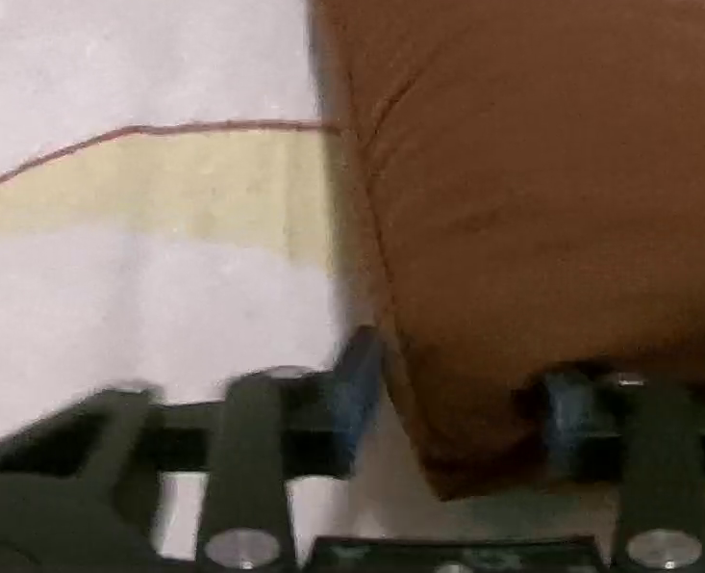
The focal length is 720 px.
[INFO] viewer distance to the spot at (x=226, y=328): 22.4 centimeters.
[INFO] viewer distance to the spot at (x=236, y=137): 29.3 centimeters.
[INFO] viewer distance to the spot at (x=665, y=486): 7.1 centimeters.
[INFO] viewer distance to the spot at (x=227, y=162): 28.1 centimeters.
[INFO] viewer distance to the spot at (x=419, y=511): 17.8 centimeters.
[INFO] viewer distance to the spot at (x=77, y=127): 26.8 centimeters.
